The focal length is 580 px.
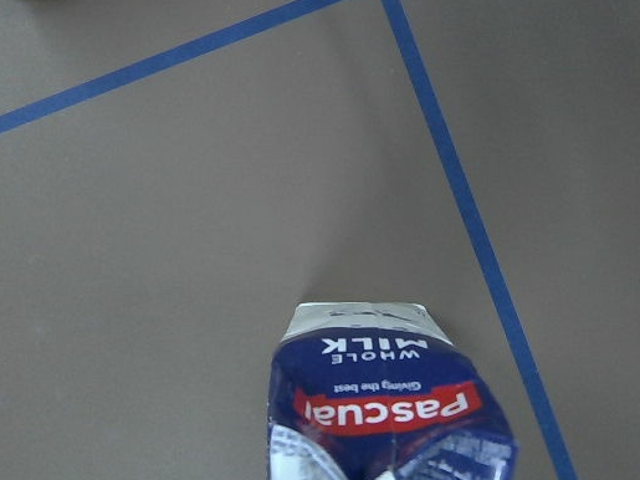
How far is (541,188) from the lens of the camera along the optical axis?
0.326 meters

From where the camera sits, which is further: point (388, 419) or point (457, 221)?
point (457, 221)

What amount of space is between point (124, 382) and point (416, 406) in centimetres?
22.1

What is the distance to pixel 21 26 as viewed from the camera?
1.090 feet

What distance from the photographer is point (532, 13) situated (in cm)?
32.4

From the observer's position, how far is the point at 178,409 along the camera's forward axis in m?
0.334

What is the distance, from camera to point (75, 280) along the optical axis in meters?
0.334

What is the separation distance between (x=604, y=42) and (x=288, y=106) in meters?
0.179

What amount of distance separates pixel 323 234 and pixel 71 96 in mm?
168

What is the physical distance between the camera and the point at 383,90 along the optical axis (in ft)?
1.074

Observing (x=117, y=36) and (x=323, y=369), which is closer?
(x=323, y=369)

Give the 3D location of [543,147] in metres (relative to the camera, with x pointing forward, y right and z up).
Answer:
(0.326, 0.125, 0.052)

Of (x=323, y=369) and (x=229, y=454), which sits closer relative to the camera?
(x=323, y=369)

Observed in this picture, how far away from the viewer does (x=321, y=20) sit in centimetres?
32.7

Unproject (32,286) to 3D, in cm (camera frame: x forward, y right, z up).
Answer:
(33.5, -16.8, -2.7)

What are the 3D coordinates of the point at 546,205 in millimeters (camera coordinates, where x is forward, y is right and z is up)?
(326, 126, 19)

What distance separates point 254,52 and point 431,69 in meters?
0.101

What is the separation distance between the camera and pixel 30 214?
33.4cm

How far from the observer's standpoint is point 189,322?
13.11 inches

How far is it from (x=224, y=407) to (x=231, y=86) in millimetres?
185

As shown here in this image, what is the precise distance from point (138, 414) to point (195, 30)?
225mm
